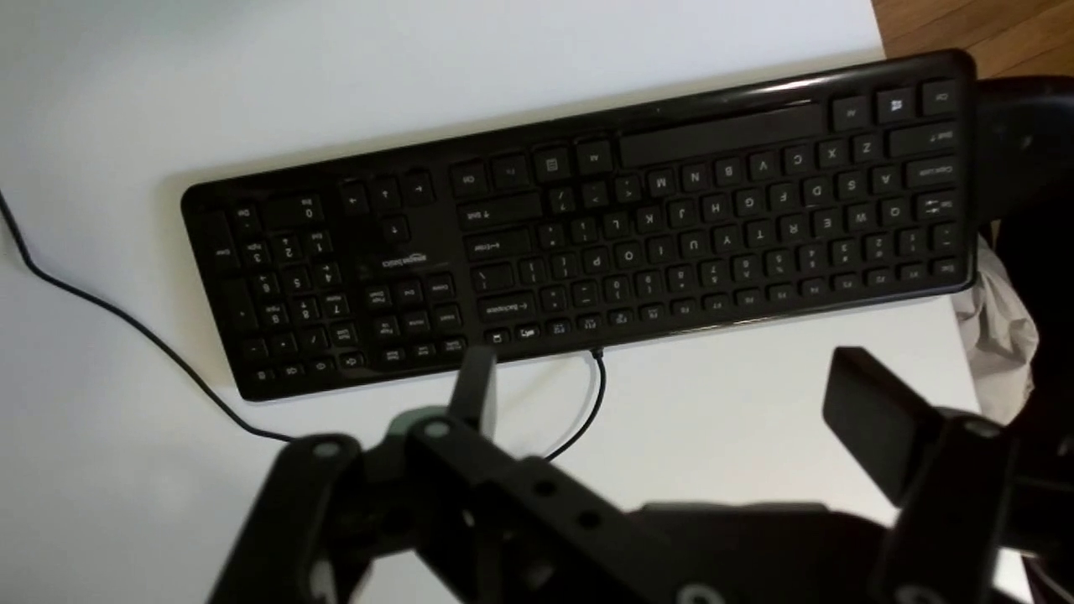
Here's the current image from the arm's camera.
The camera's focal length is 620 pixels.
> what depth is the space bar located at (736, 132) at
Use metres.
0.337 m
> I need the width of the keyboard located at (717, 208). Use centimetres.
13.5 cm
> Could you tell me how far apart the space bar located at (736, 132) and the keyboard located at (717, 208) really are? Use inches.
1.6 in
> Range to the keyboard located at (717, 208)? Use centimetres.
34.8 cm
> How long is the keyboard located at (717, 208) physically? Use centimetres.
44.6 cm
